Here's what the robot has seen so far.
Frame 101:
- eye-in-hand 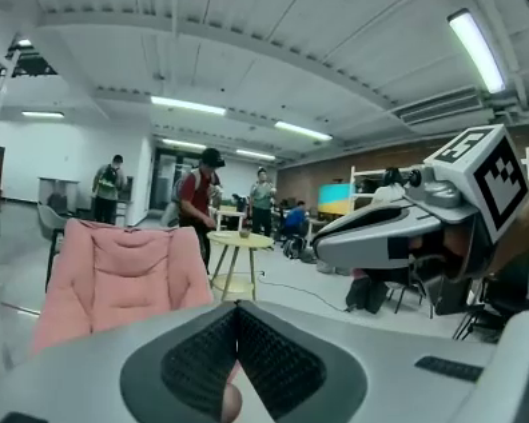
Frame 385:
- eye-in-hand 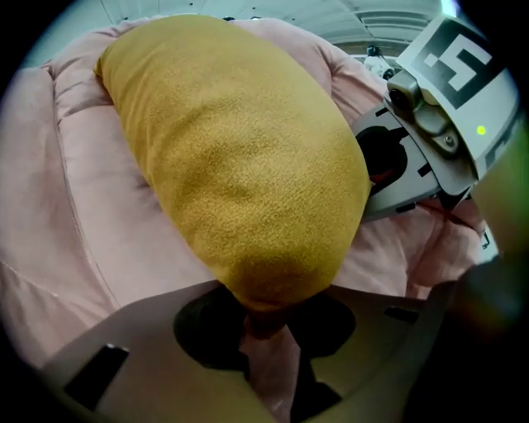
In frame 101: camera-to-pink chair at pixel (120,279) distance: 2.5 ft.
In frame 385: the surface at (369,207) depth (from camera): 0.3 ft.
